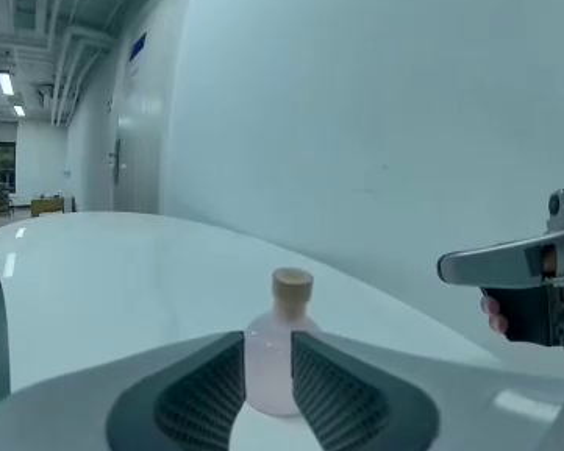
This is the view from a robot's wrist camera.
Depth-wise, of the point at column 392, row 75 and the point at column 163, row 131, the nearer is the point at column 392, row 75.
From the point at column 469, row 55 to the point at column 392, row 75 it is 5.8 in.
Along the depth axis, the point at column 102, row 178 lies beyond the point at column 419, row 89 by 54.2 in.
The camera is separated from the point at column 469, row 55 by 11.7 in.
From the viewpoint of this photo, the point at column 136, row 348 is 7.9 in away.
The straight-line distance between the point at column 349, row 178 and the point at column 419, row 89 is 8.6 in.
